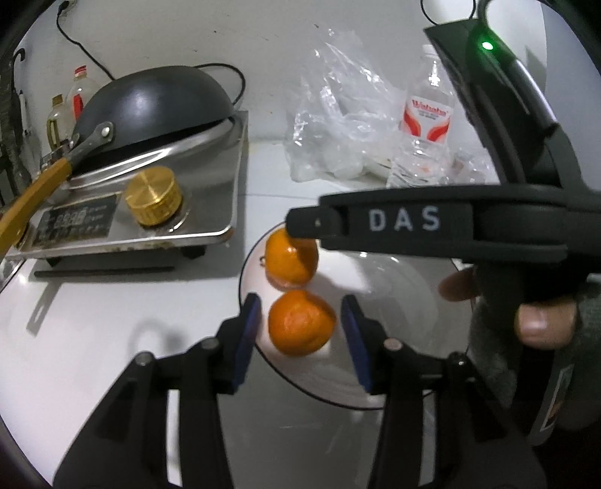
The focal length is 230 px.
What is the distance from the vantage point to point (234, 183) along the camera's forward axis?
0.532 feet

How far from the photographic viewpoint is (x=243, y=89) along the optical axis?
16.68 inches

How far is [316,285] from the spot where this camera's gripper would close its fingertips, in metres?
0.05

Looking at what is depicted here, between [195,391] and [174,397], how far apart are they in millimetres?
98

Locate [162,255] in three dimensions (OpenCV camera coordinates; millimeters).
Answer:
(-131, 12, 194)

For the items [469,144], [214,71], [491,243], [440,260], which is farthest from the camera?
[469,144]

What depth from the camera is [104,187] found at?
5.98 inches

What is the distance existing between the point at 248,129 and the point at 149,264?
426 millimetres

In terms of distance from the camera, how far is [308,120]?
27.6 centimetres

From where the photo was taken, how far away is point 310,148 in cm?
30.4

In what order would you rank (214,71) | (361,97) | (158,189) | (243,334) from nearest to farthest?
(243,334), (158,189), (361,97), (214,71)

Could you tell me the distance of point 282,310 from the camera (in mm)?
108

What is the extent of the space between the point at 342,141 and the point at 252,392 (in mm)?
289

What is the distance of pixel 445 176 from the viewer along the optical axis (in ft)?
1.10

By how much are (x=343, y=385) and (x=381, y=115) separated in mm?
275

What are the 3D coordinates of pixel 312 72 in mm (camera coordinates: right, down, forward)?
(20, -248, 268)

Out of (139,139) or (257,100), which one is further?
(257,100)

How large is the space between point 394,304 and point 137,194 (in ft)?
0.66

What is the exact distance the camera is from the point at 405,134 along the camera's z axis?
0.21 metres

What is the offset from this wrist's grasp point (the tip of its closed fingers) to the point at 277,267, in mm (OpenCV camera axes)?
(-14, -19, 17)

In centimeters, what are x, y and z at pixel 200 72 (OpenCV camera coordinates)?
(-16.0, -27.8, 27.2)

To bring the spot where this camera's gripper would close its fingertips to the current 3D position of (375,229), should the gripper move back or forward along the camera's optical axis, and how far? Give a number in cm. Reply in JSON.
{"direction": "back", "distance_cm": 6.7}

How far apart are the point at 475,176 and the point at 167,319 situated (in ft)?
1.35

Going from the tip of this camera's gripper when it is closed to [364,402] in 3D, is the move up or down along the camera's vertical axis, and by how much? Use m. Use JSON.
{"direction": "down", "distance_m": 0.046}

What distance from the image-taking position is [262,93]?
43.9 cm

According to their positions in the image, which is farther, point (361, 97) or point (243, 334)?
point (361, 97)

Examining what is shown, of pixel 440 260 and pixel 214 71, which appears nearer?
pixel 440 260
